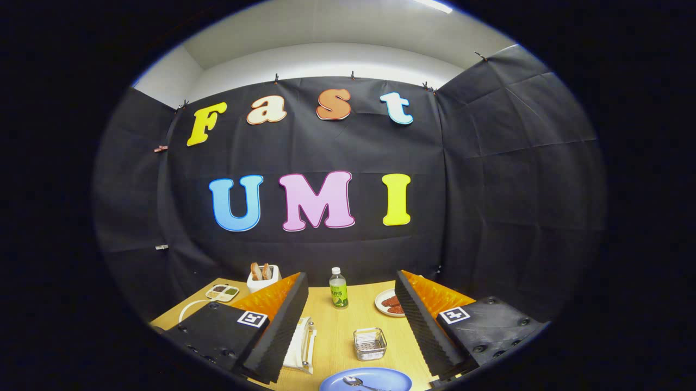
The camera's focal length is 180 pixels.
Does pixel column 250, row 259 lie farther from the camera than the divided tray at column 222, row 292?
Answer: yes
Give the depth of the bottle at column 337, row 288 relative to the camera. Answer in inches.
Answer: 21.1
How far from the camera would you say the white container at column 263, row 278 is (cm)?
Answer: 54.7
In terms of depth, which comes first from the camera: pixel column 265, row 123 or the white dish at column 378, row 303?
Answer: white dish at column 378, row 303
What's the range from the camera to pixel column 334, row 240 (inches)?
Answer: 32.2
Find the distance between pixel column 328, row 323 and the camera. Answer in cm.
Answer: 47.0
